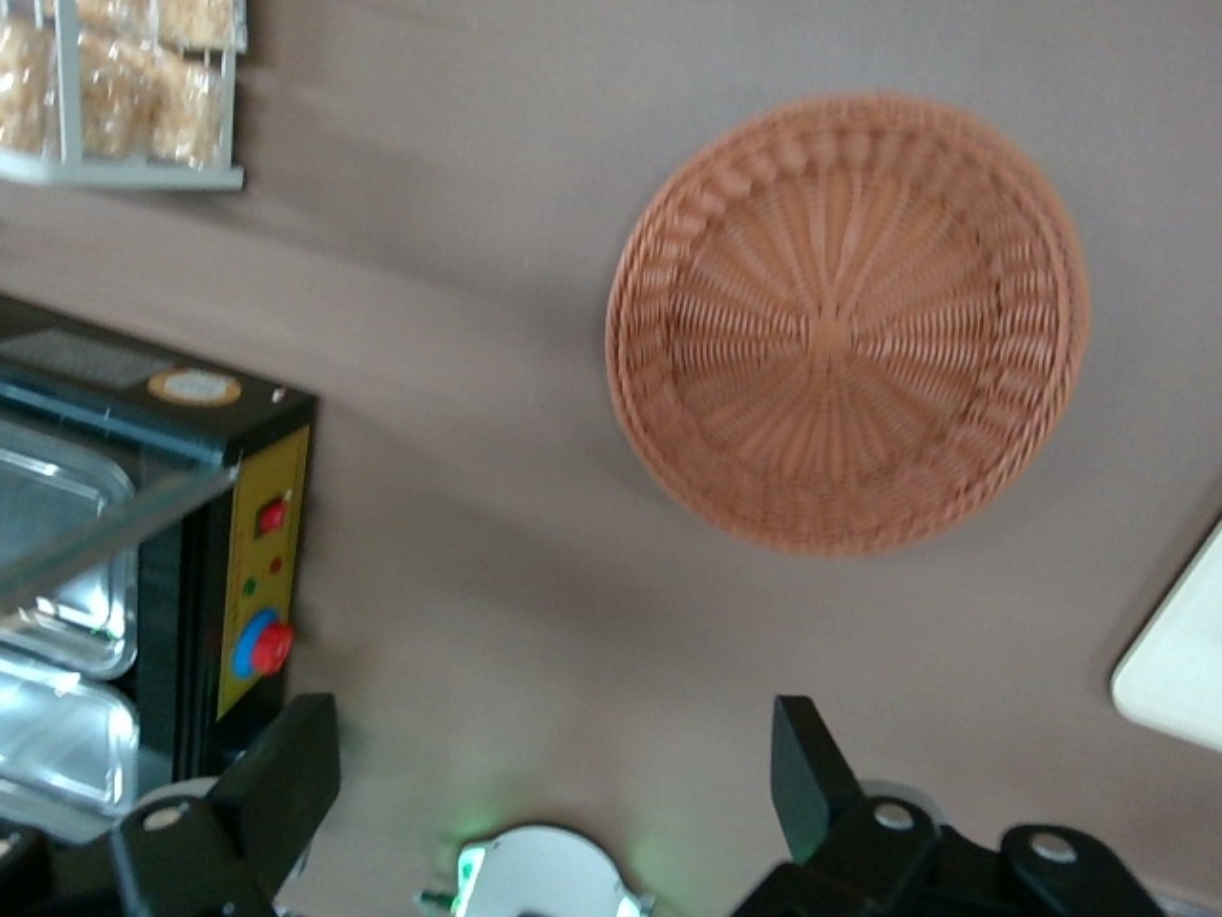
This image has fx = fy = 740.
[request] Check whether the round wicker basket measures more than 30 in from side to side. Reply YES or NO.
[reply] NO.
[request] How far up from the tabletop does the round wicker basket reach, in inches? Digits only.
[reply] 2
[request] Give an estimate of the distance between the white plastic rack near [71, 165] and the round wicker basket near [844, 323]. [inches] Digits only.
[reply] 19
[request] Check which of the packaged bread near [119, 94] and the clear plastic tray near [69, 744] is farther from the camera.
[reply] clear plastic tray
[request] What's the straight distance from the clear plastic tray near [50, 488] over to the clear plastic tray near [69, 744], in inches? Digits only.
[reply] 10
